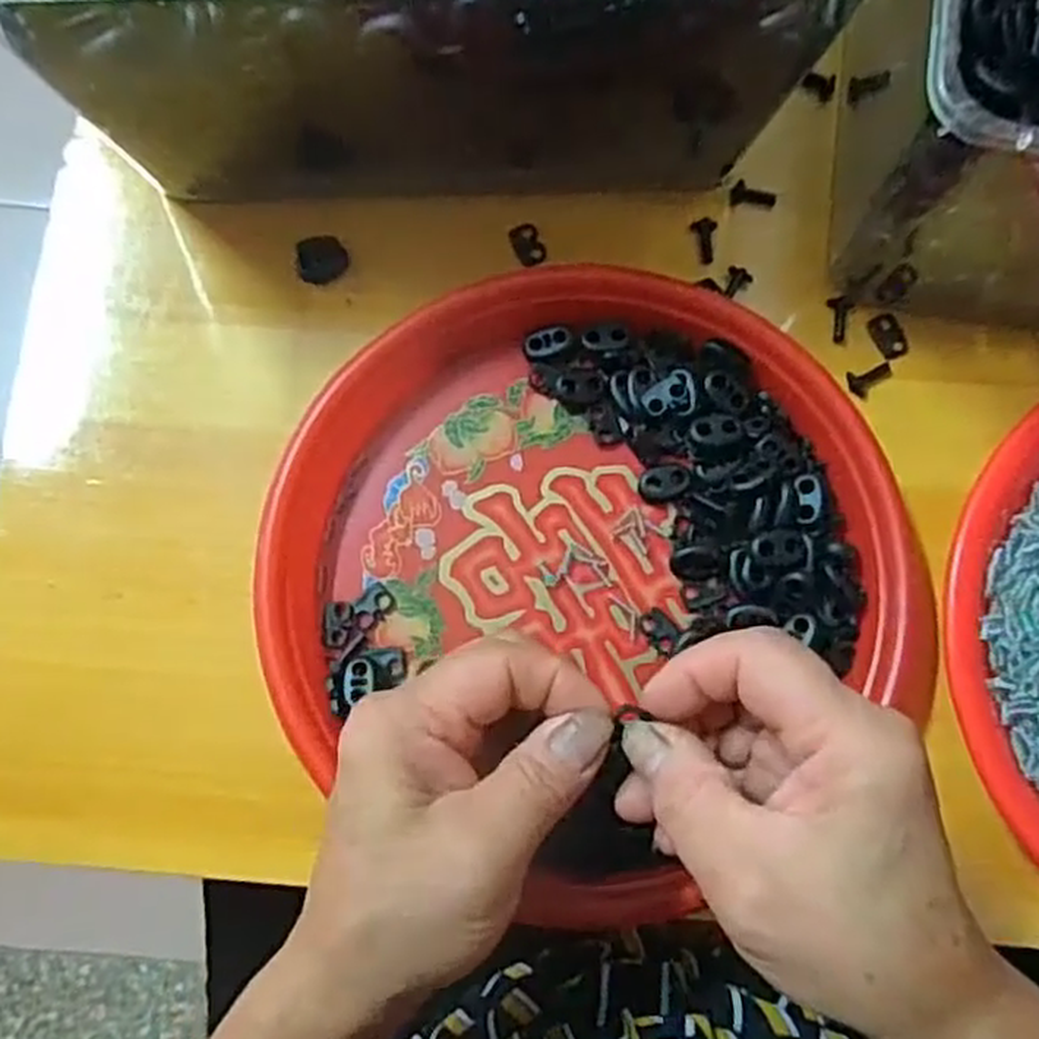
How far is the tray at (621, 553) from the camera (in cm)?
34.9
